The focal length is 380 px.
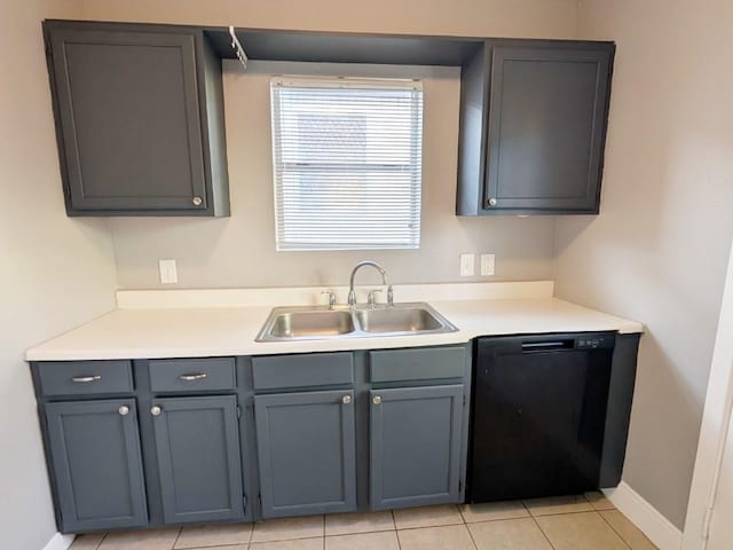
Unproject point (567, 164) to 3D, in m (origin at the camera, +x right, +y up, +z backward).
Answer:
(0.98, 0.54, -1.83)

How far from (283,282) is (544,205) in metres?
1.42

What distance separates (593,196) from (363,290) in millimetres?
1269

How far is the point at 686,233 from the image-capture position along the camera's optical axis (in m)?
1.45

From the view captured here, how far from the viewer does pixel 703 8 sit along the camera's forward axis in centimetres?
137

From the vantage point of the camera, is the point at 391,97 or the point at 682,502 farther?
the point at 391,97

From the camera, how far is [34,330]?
57.9 inches

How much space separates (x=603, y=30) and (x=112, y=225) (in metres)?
2.67

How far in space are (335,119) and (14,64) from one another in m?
1.30

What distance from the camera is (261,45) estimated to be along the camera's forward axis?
5.73 ft

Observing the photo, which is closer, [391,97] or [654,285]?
[654,285]

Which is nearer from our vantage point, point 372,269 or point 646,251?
point 646,251

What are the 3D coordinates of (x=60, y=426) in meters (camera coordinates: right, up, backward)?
(-1.21, -0.60, -1.49)

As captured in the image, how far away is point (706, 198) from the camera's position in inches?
54.4

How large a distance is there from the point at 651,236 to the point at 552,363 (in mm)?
684

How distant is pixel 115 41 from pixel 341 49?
3.15ft

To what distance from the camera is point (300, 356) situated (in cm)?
153

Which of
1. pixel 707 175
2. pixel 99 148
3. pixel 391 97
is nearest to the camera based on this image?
pixel 707 175

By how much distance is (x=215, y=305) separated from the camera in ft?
6.78

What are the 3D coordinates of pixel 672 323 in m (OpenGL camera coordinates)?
(1.25, -0.20, -1.54)

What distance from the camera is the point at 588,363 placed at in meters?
1.70

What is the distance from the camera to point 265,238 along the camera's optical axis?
2.08 metres

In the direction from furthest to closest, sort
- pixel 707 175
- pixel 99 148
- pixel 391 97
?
pixel 391 97 > pixel 99 148 > pixel 707 175
